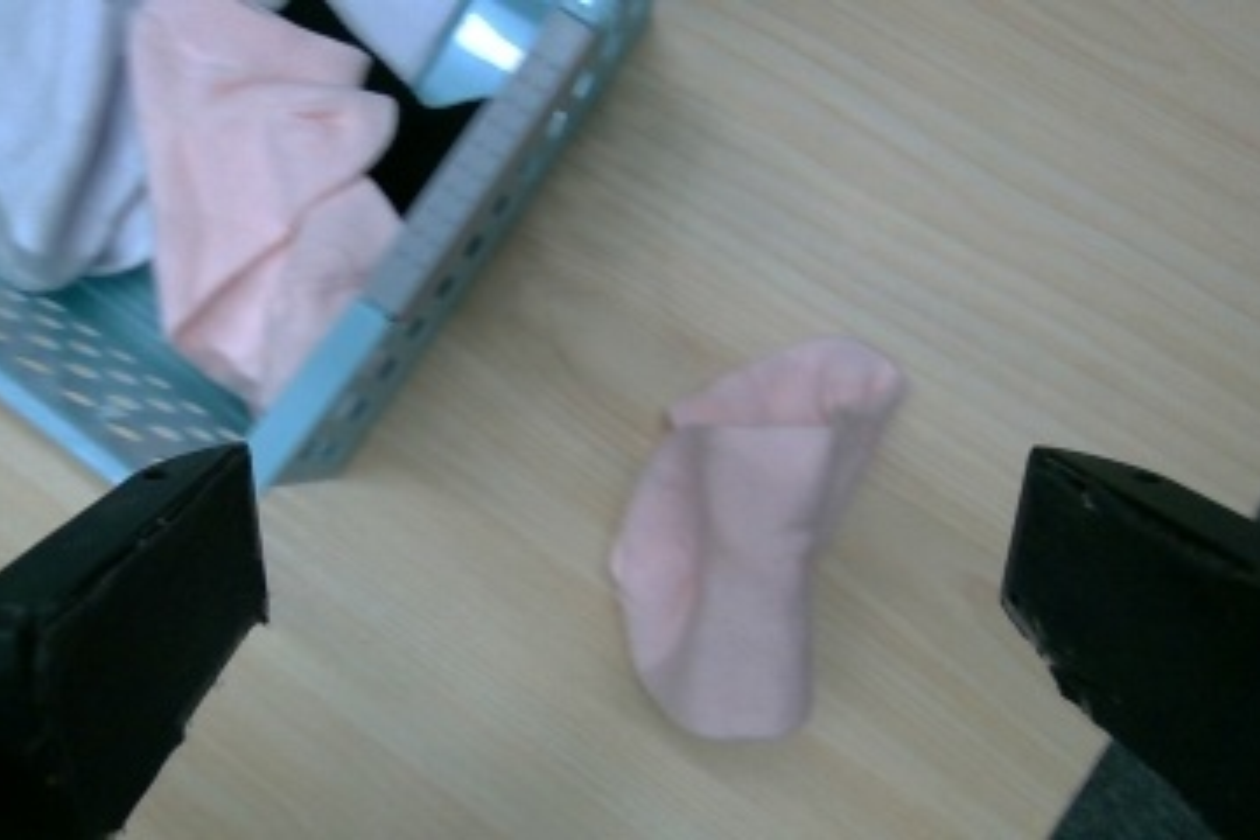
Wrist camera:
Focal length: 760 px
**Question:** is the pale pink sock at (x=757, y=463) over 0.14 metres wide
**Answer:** No

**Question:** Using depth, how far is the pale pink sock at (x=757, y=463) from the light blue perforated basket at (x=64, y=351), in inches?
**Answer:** Close to 8.0 inches.

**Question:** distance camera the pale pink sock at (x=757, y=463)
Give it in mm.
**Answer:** It's 240 millimetres away.

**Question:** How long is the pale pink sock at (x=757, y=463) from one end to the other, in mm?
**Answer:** Somewhere around 124 millimetres.

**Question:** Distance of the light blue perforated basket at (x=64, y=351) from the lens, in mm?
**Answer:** 209 millimetres.

